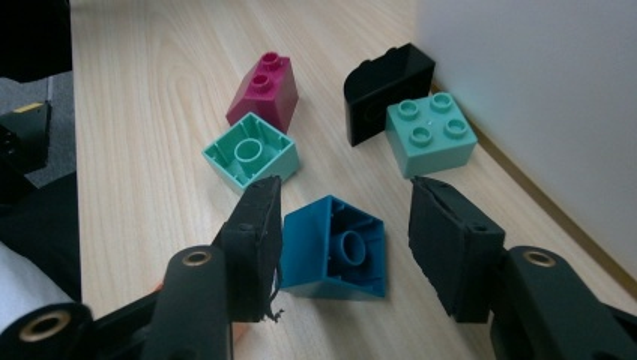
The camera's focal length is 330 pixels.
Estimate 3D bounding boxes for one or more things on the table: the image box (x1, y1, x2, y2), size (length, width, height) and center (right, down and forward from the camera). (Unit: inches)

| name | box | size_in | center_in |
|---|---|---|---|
| blue toy block | [281, 196, 386, 300] | [1.6, 1.3, 1.2] | [0.2, 1.1, 5.0] |
| blue toy block | [386, 93, 478, 178] | [1.3, 1.3, 0.9] | [2.0, -0.8, 6.1] |
| black toy block | [344, 44, 436, 147] | [1.8, 0.9, 1.2] | [1.2, -1.6, 6.5] |

